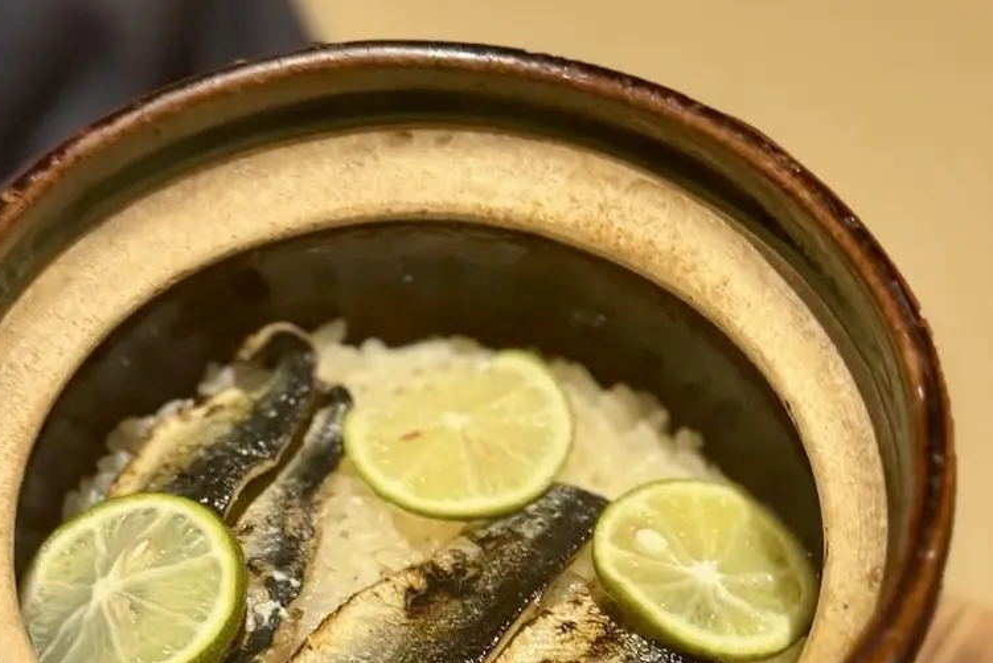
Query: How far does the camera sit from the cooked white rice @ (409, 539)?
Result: 461 millimeters from the camera.
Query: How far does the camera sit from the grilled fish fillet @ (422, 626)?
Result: 433 millimeters from the camera.
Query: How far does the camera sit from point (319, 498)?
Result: 462 millimeters from the camera.
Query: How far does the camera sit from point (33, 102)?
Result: 605 millimeters from the camera.
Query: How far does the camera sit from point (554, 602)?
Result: 440 millimeters from the camera.
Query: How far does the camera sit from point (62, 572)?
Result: 429 millimeters from the camera.
